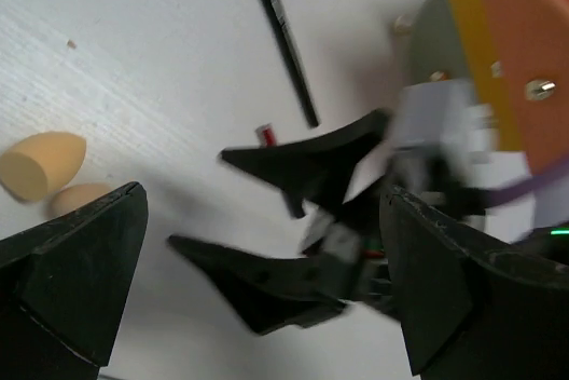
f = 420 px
Check whether the beige sponge at pixel (43, 162) measures more than 2 cm from side to side.
a: Yes
b: No
a
The beige sponge at pixel (43, 162) — depth?
a: 15.4 cm
b: 8.8 cm
c: 5.1 cm
d: 26.8 cm
d
